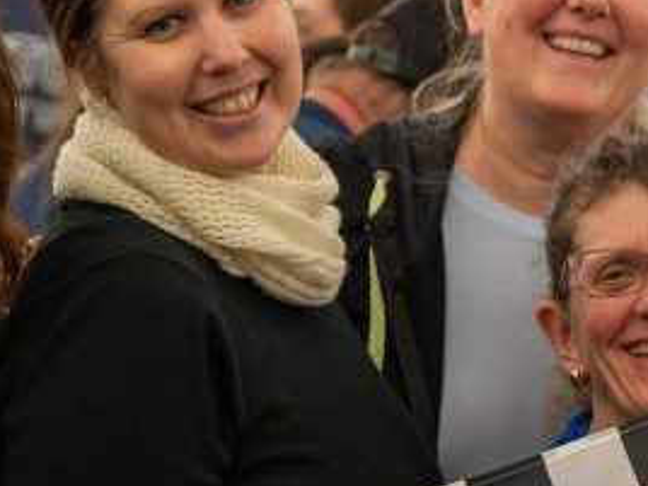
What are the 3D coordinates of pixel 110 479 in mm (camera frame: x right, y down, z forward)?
(-194, 216, 2441)

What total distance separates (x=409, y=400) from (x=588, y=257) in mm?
392

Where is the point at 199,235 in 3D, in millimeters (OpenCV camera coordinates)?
(-120, -7, 2603)

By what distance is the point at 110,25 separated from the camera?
2.69 metres

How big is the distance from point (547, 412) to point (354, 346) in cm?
37

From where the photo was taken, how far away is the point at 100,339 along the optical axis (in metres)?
2.47

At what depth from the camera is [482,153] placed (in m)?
3.29

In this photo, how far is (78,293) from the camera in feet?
8.23

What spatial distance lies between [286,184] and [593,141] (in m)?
0.64

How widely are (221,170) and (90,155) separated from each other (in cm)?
14

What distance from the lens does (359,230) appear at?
10.2 feet

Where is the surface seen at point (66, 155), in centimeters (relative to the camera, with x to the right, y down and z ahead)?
(-25, -9, 266)

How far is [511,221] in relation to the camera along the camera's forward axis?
321 centimetres

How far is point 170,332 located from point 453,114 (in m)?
0.99

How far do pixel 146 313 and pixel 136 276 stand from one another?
0.04 metres

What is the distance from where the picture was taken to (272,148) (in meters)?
2.73

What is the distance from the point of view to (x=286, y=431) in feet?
8.44

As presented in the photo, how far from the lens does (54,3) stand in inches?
108
